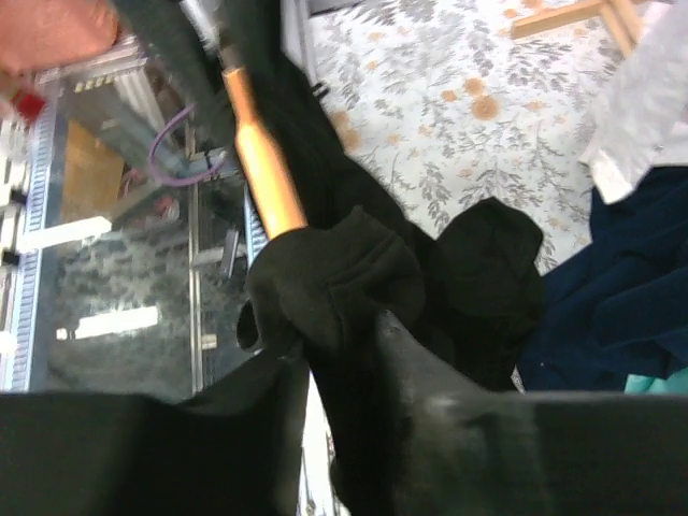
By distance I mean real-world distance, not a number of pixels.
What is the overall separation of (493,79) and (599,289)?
1.124 feet

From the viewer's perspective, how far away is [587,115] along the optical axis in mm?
576

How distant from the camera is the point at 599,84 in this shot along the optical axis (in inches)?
23.11

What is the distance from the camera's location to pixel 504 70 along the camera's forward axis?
0.618 m

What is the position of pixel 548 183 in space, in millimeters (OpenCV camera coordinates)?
(268, -106, 557)

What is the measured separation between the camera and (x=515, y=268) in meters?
0.489

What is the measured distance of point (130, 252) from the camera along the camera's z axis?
629 mm

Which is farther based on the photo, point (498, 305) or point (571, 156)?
point (571, 156)

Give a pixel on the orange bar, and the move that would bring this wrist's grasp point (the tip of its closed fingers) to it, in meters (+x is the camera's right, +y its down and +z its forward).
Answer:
[263, 172], offset (-0.026, -0.047, -0.016)

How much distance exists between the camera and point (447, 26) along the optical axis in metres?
0.657

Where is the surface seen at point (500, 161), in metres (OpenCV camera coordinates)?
(0.210, -0.139, 0.577)

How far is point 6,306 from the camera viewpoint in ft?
2.072

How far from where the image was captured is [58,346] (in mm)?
599

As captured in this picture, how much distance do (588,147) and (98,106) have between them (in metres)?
0.792

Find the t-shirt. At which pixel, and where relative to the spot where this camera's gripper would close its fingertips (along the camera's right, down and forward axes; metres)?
(344,280), offset (0.000, -0.014, -0.026)

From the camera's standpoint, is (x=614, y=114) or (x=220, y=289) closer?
(x=614, y=114)

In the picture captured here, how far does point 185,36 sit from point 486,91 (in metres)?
0.578

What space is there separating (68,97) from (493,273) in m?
0.789

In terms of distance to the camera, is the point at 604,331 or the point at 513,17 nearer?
the point at 604,331
